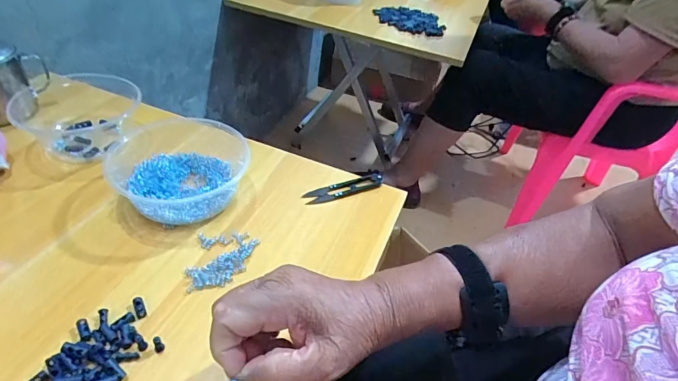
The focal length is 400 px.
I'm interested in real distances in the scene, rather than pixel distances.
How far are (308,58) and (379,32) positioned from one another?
2.029 feet

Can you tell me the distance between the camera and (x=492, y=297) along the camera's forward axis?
0.956 ft

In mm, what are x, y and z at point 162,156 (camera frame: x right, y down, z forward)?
(-205, -39, 463)

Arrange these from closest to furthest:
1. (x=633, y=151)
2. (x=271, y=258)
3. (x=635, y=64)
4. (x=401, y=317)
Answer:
(x=401, y=317), (x=271, y=258), (x=635, y=64), (x=633, y=151)

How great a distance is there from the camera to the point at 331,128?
1324 mm

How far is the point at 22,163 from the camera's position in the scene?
0.467 meters

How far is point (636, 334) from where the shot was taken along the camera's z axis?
0.594 ft

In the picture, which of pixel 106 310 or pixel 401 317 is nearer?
pixel 401 317

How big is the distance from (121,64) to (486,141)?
1.281 meters

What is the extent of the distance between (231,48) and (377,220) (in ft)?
2.622

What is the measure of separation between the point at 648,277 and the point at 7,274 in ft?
1.598

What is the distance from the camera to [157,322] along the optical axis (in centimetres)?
34.2

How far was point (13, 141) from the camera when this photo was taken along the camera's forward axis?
0.493 m

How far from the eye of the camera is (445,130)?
1.085m

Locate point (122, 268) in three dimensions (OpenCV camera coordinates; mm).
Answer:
(-204, 73, 376)

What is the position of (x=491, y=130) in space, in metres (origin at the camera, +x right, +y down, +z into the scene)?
(0.600, -0.237, 1.568)

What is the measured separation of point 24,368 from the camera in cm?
30.5

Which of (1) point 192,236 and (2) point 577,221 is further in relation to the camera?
(1) point 192,236

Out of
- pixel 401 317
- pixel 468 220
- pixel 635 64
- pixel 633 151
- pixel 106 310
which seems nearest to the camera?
pixel 401 317

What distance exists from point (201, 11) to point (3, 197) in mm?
617

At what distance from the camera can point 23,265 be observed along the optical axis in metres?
0.372

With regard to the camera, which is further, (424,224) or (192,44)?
(424,224)

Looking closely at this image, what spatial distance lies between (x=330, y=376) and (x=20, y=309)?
28.3cm
